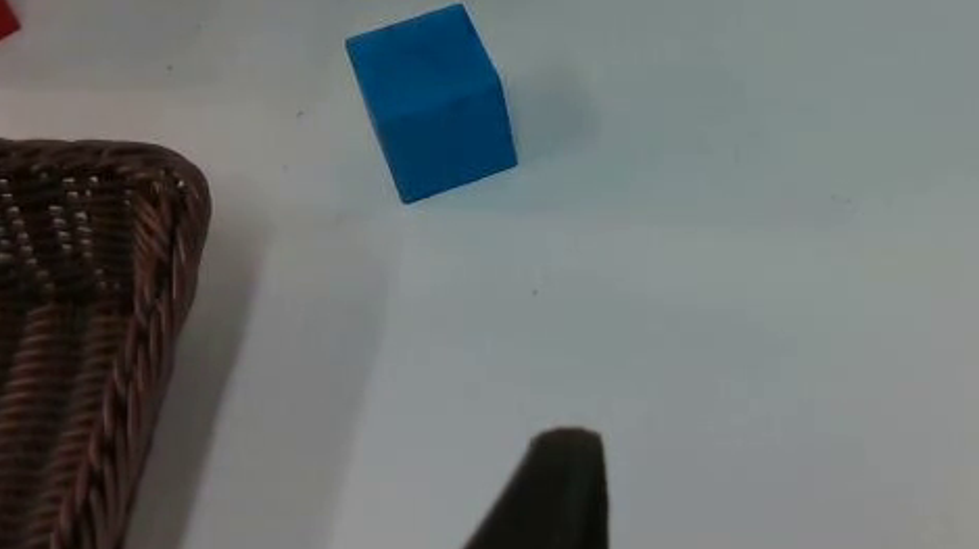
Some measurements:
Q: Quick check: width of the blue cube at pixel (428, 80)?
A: 4.9 centimeters.
